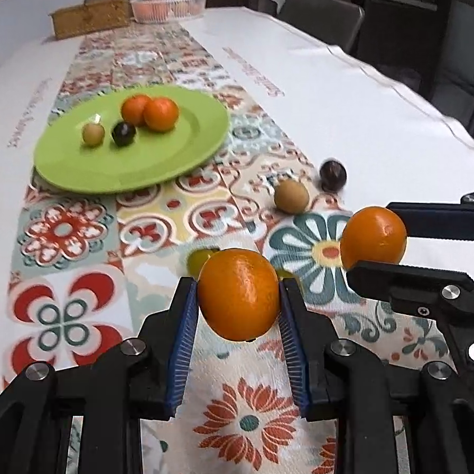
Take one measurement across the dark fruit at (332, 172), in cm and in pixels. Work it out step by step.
Real span ≈ 3.0 cm
Opposite edges: (332, 159), (332, 192)
Span in the image = 192 - 159 = 33 px
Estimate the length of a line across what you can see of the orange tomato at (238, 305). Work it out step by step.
Real span ≈ 3.4 cm
Opposite edges: (238, 249), (238, 341)
Span in the image = 341 - 249 = 92 px
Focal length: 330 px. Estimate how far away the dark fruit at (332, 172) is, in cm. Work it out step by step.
Depth = focal length · real span / span in the image = 330 · 3.0 / 33 = 30.0 cm
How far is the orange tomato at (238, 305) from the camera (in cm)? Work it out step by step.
Depth = focal length · real span / span in the image = 330 · 3.4 / 92 = 12.2 cm
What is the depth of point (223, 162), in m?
0.323
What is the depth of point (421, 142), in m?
0.373
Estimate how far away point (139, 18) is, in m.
0.891
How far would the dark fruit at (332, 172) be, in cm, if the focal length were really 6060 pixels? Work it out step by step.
Depth = focal length · real span / span in the image = 6060 · 3.0 / 33 = 550.9 cm
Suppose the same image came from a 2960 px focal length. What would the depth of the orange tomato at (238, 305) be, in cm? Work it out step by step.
Depth = focal length · real span / span in the image = 2960 · 3.4 / 92 = 109.4 cm
